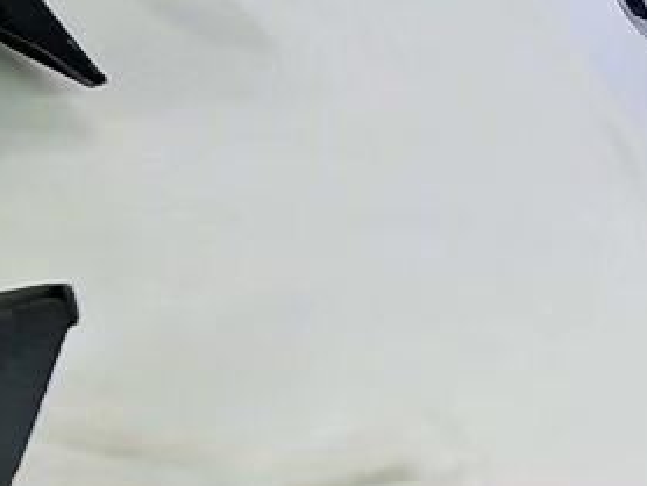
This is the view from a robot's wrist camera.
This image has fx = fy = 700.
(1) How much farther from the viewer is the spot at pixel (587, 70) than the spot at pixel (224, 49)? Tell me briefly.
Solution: My estimate is 4.2 inches.
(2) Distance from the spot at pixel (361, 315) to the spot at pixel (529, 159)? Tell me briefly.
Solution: That's roughly 4.7 inches.
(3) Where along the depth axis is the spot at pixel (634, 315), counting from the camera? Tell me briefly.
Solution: I'd say 10.3 inches.
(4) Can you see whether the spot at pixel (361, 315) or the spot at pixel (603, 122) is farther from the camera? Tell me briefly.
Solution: The spot at pixel (603, 122), by depth.
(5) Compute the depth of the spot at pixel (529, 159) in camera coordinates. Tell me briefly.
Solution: That's 11.0 inches.
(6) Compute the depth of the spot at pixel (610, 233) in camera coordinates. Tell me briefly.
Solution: Approximately 11.0 inches.
